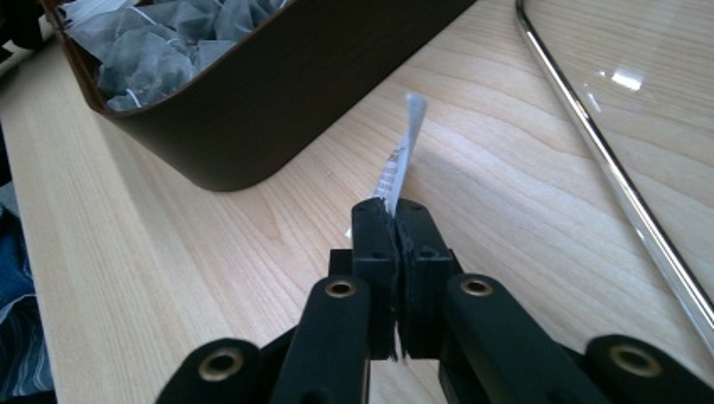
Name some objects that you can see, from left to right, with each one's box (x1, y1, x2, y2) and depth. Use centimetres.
1. dark brown box: [42, 0, 475, 190]; 15.7 cm
2. silver metal rod: [515, 0, 714, 355]; 11.5 cm

